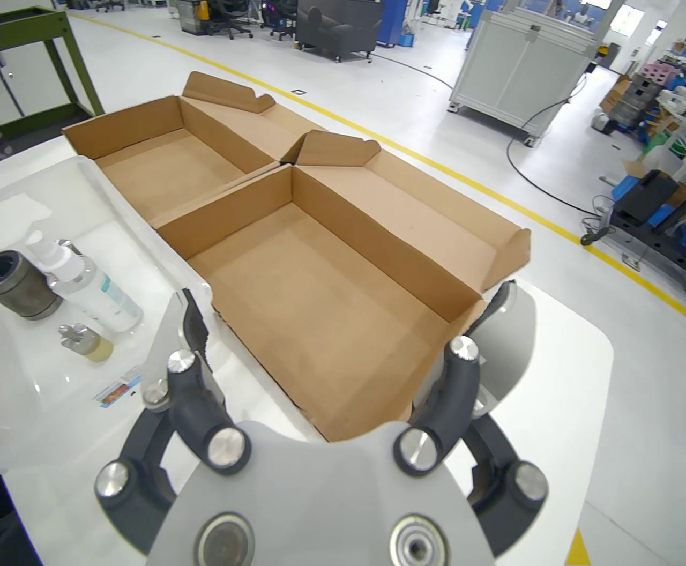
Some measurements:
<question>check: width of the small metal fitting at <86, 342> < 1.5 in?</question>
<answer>yes</answer>
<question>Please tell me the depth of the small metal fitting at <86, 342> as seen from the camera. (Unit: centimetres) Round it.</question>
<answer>24 cm</answer>
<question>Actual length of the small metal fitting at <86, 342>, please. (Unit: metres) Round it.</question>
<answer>0.06 m</answer>
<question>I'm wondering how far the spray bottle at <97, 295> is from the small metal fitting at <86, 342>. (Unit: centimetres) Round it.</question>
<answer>5 cm</answer>
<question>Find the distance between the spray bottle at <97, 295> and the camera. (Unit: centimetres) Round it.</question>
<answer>24 cm</answer>
